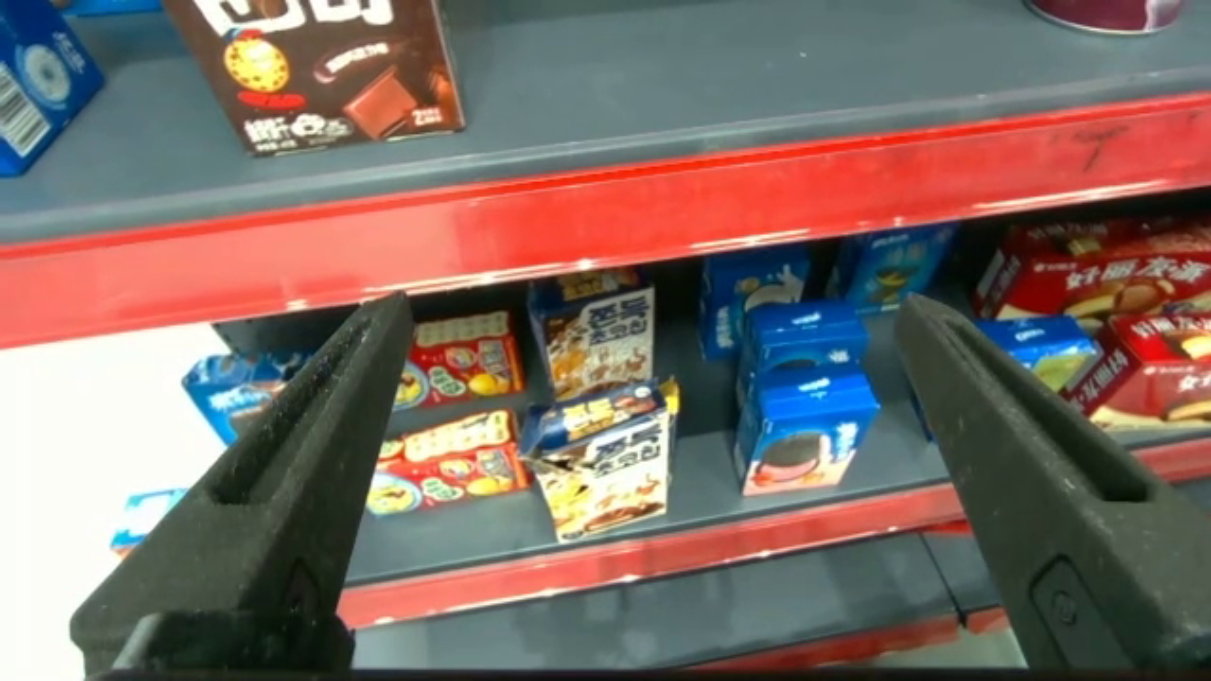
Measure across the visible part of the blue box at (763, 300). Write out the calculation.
Actual span ≈ 9.8 cm
Endpoints: (700, 309), (801, 295)
Apparent span = √((801 - 700)² + (309 - 295)²) = 102 px
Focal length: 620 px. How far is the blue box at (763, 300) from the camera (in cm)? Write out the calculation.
Distance from the camera = focal length × actual span / apparent span = 620 × 9.8 / 102 = 59.6 cm
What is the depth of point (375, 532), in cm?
54.0
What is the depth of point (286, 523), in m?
0.076
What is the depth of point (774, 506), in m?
0.541
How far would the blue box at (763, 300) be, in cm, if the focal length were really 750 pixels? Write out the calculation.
Distance from the camera = focal length × actual span / apparent span = 750 × 9.8 / 102 = 72.1 cm
